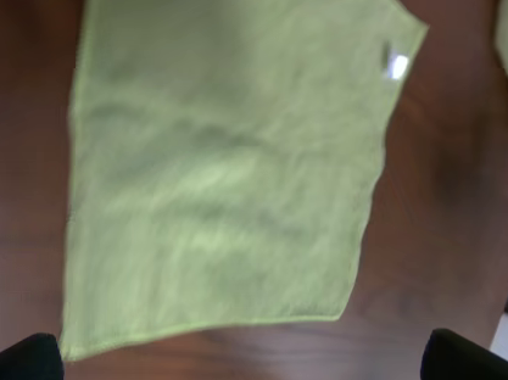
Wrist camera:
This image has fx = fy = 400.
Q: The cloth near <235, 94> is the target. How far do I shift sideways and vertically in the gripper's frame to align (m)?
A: It's 0.001 m right and 0.024 m up.
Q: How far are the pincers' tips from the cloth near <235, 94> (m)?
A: The gap is 0.213 m.
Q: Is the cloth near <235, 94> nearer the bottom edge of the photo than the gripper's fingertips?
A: No.
